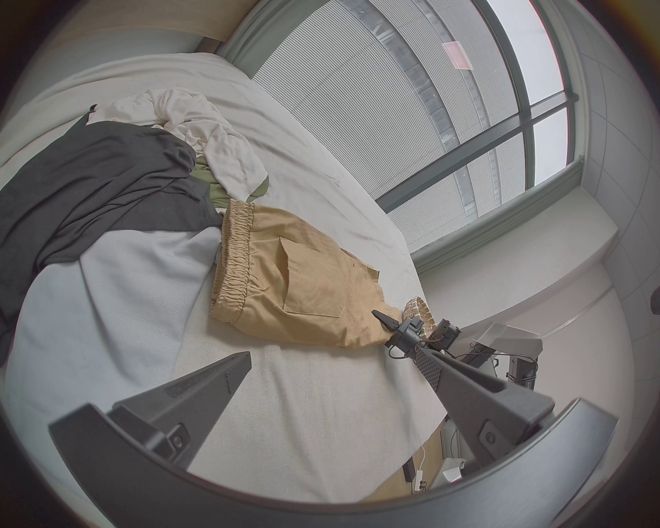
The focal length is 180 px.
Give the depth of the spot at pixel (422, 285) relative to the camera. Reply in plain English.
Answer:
That's 195.7 centimetres.
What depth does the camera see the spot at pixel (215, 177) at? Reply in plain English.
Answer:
I'd say 23.8 centimetres.
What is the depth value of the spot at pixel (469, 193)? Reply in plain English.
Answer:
It's about 128.9 centimetres away.
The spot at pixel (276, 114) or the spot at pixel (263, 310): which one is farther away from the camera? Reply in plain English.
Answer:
The spot at pixel (276, 114), by depth.
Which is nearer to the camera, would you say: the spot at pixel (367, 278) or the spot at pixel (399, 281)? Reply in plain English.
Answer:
That would be the spot at pixel (367, 278).
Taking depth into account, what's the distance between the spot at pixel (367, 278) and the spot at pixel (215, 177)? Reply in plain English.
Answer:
The distance is about 45.1 centimetres.
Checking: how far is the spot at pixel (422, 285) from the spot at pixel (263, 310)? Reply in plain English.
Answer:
About 213.3 centimetres apart.
